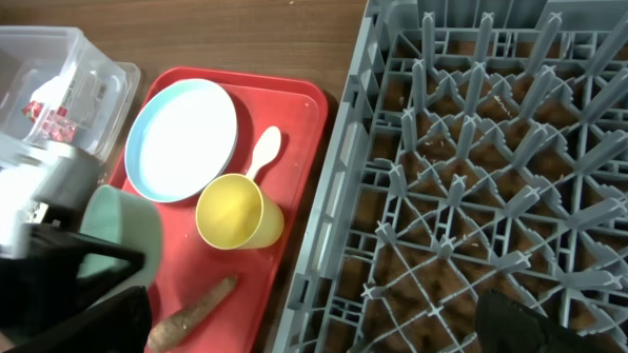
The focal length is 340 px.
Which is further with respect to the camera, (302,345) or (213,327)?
(213,327)

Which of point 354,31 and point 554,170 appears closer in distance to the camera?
point 554,170

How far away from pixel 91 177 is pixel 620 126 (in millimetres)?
458

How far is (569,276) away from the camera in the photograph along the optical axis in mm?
291

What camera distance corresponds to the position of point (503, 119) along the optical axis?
1.184 feet

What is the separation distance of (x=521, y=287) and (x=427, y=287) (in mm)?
81

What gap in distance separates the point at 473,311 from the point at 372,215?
0.431 ft

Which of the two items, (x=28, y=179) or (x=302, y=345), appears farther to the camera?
(x=302, y=345)

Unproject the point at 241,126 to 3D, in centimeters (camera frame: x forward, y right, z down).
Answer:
(46.4, -9.8, -6.7)

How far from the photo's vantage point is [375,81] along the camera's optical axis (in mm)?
374

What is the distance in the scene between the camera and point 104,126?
533mm

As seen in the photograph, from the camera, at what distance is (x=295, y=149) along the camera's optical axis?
1.403 ft

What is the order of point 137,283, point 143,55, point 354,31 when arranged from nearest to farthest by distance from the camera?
point 137,283 → point 354,31 → point 143,55

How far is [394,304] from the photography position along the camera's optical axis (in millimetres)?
337

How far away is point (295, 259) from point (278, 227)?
4.3 cm

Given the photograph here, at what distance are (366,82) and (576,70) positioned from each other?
8.53 inches

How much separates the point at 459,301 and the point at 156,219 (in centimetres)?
29.1

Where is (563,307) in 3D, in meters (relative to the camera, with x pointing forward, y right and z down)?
(0.294, 0.217, 0.114)

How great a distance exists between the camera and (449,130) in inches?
14.58

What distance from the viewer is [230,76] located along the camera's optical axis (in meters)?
0.483

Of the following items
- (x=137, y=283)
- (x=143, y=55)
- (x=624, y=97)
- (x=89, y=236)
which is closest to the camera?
(x=89, y=236)

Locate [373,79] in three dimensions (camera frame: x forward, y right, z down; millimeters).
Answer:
(364, 63, -103)

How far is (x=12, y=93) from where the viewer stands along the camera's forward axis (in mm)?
644
